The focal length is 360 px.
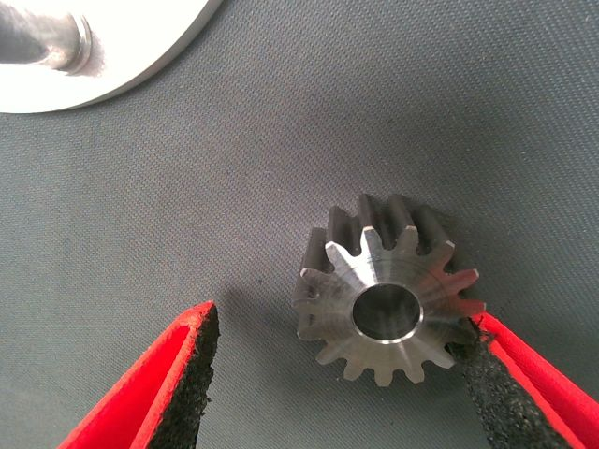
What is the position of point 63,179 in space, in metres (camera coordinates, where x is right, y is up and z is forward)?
(-0.068, 0.015, 0.101)

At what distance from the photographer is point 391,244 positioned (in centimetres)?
7.5

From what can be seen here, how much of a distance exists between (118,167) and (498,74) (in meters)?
0.098

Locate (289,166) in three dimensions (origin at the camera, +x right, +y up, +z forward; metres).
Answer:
(-0.003, 0.017, 0.093)

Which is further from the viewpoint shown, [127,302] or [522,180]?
[127,302]

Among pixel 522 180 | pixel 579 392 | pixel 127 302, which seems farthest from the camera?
pixel 127 302

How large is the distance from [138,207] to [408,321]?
78 millimetres

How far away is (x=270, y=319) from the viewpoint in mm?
110

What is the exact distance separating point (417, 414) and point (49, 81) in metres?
0.142

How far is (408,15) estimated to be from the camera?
78 millimetres

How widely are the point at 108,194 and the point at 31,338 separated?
0.216ft

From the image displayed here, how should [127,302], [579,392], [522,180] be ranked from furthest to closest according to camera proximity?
[127,302] → [522,180] → [579,392]

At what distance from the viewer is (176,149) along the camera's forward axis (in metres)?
0.095

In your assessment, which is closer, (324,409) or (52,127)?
(52,127)

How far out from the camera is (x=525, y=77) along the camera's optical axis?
8.0 cm

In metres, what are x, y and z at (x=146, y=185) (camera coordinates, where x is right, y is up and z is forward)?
(-0.043, 0.013, 0.100)

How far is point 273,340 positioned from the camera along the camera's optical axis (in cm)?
11.3

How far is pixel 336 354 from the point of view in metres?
0.085

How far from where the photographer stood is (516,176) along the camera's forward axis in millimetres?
88

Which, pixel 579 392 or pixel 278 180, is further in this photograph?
pixel 278 180

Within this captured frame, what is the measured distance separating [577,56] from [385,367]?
81mm

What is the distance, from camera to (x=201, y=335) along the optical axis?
84 mm
